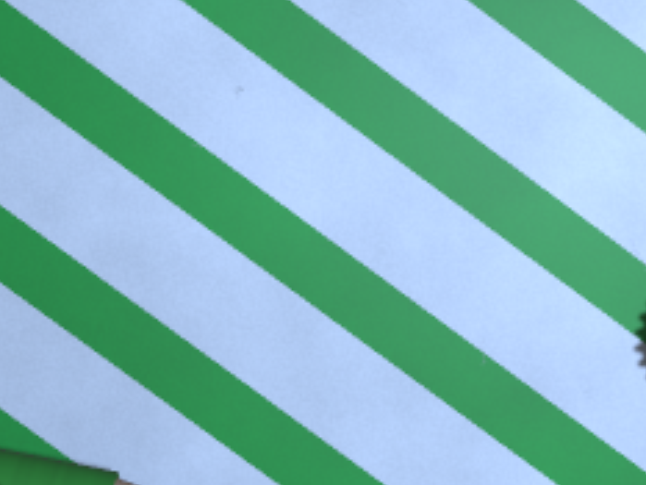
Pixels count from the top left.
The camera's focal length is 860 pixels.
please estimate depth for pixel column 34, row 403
17.6 centimetres
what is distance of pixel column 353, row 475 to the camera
18.4 centimetres
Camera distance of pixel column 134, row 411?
17.8 centimetres
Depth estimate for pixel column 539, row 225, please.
18.4 centimetres
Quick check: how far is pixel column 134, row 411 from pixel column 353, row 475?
4.8 centimetres
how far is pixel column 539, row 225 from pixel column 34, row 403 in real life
11.2 centimetres
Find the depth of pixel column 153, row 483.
18.0 centimetres
